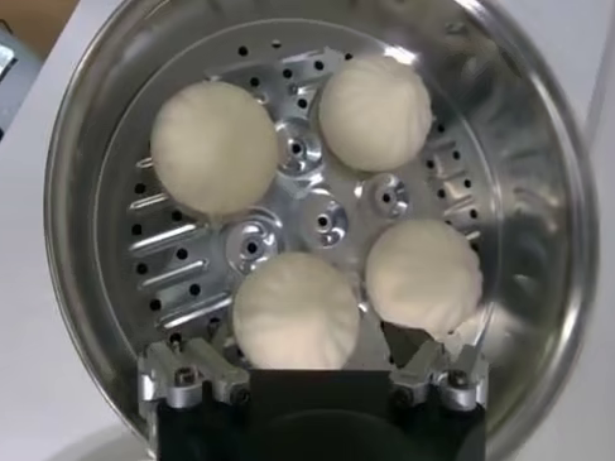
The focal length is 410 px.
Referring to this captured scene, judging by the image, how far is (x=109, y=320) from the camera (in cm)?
21.2

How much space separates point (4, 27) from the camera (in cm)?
89.1

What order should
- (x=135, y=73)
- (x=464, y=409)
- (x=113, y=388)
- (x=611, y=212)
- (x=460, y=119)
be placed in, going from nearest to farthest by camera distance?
1. (x=464, y=409)
2. (x=113, y=388)
3. (x=135, y=73)
4. (x=460, y=119)
5. (x=611, y=212)

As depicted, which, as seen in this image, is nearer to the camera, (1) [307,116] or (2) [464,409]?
(2) [464,409]

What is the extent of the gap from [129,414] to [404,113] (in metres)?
0.224

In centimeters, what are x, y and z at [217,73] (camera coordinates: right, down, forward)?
(-5.9, -10.3, 26.8)

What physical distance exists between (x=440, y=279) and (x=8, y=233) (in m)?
0.359

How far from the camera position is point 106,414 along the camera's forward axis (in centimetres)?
35.3

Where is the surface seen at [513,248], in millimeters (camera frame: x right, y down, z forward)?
(144, 12, 295)

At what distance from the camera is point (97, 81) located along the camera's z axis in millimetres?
186

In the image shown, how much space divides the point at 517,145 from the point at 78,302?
28.0 cm

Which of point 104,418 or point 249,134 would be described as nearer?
point 249,134

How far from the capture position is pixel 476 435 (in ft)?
0.449

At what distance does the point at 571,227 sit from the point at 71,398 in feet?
1.320

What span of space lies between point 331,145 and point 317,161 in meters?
0.014

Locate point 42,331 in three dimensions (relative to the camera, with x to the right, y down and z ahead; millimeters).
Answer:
(-232, 88, 347)

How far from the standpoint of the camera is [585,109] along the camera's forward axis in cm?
55.9

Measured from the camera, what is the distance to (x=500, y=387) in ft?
0.801

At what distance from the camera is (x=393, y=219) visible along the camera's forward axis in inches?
11.48

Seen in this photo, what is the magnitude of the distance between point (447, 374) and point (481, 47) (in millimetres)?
210

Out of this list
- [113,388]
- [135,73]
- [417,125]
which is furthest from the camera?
[417,125]

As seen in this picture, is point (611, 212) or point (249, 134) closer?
point (249, 134)

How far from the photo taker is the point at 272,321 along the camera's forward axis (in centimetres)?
24.5
